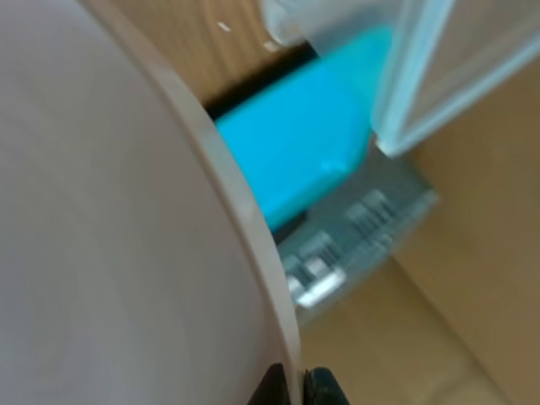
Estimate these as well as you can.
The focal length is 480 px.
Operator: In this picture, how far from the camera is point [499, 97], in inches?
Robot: 23in
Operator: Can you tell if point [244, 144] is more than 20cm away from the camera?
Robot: Yes
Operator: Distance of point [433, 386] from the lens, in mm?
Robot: 1110mm
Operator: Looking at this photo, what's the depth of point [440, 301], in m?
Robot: 1.09m
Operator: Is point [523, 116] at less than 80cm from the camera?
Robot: Yes
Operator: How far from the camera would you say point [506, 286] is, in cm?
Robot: 80cm
